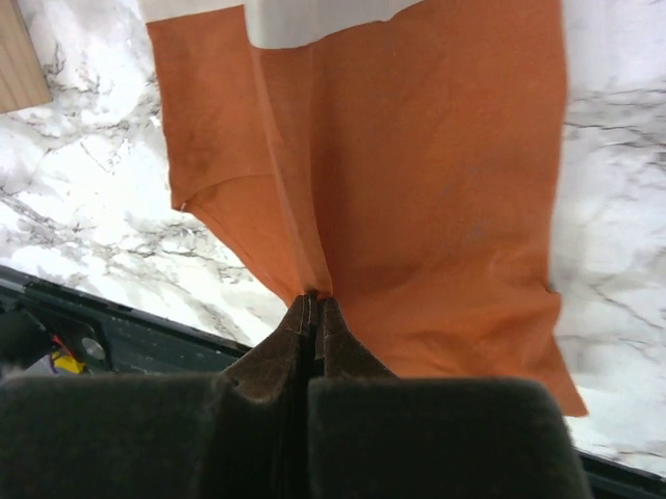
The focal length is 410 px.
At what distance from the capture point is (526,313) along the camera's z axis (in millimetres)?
210

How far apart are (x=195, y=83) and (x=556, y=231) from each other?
0.657 feet

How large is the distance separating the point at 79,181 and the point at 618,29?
0.341 metres

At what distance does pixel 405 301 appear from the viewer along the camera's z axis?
0.232m

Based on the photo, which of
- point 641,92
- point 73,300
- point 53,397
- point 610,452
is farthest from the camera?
point 73,300

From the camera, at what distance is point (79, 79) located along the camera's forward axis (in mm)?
256

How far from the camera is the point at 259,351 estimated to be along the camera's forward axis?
92 millimetres

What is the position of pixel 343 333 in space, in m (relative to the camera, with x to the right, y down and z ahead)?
(0.002, 0.020, 0.103)

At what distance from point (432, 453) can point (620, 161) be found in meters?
0.183

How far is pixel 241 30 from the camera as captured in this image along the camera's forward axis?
0.652 ft

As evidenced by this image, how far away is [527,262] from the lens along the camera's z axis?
0.656 feet

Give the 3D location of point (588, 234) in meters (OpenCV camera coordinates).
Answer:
(0.116, -0.008, 0.185)

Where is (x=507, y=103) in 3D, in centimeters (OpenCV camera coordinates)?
(7.2, -6.3, 17.0)

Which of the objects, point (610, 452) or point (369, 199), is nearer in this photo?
point (369, 199)

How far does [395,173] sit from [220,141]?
0.104 m

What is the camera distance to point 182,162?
0.789ft

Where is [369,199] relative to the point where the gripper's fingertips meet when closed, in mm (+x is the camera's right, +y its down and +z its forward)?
(23, -47, 63)

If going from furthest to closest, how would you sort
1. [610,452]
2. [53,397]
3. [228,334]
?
[228,334], [610,452], [53,397]

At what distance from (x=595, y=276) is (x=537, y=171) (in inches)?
2.40

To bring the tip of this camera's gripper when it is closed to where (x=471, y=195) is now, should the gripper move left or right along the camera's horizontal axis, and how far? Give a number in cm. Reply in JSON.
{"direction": "right", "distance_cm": 7.0}

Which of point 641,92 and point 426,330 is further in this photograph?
point 426,330

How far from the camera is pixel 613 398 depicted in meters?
0.224

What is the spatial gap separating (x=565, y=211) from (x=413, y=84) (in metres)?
0.090

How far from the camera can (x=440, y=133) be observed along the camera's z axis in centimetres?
18.6

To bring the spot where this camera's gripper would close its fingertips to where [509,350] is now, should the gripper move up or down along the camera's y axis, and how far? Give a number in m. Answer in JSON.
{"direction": "down", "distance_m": 0.034}

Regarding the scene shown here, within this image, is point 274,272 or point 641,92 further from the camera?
point 274,272

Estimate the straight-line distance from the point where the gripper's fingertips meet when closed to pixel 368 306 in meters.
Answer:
0.093
